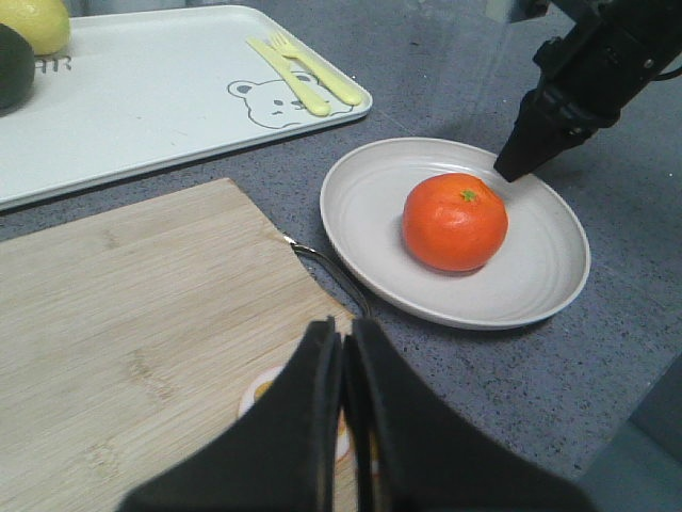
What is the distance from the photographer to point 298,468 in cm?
6.4

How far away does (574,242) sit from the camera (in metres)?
0.39

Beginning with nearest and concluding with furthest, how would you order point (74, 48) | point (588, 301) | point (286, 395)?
1. point (286, 395)
2. point (588, 301)
3. point (74, 48)

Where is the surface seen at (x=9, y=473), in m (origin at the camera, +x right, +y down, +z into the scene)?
(-0.142, 0.103, 0.224)

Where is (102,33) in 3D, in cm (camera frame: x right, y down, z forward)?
(-25.0, -20.8, 55.2)

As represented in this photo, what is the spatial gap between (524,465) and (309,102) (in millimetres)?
472

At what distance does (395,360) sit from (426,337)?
241mm

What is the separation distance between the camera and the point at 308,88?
21.04 inches

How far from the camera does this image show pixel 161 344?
0.921 feet

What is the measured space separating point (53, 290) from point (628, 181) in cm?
50.0

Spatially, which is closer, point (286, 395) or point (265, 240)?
point (286, 395)

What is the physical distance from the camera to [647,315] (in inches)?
14.99

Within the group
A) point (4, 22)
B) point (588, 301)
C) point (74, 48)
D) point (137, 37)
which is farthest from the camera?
point (137, 37)

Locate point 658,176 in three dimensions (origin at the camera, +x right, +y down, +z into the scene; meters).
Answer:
(0.320, -0.056, 0.533)

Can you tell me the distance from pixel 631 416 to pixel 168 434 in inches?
10.34

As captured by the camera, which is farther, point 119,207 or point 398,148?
point 398,148

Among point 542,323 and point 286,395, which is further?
point 542,323

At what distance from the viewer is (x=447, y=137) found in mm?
523

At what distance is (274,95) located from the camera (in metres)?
0.52

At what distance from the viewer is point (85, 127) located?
427 mm

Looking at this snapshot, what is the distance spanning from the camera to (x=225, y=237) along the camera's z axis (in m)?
0.34

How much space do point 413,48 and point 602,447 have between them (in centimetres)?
52.7
